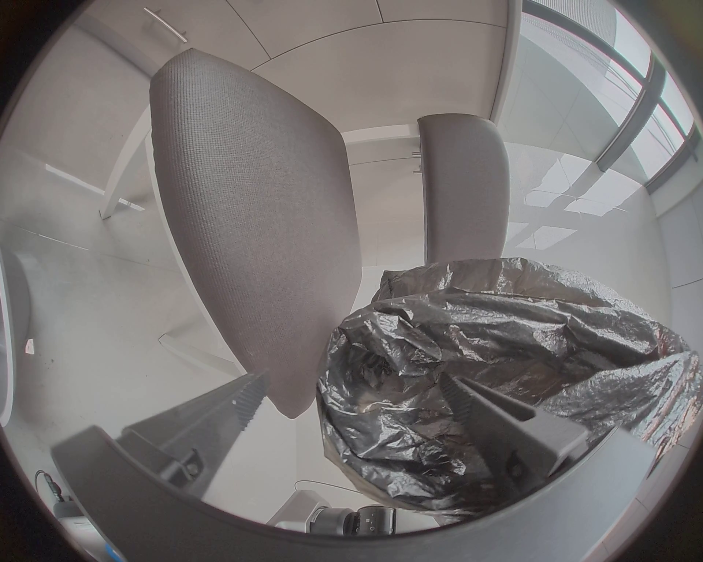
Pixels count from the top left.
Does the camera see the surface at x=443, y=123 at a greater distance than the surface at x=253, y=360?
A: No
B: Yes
B: Yes

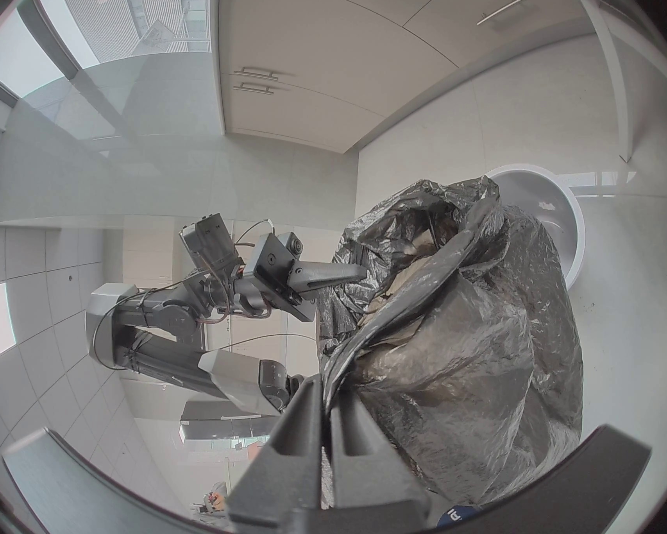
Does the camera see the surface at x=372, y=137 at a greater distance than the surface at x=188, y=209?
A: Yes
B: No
A: Yes

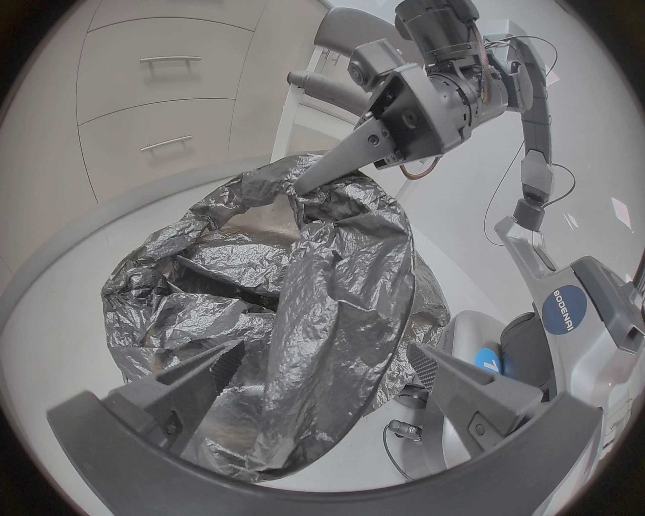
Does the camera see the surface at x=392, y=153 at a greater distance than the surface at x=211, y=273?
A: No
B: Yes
A: No

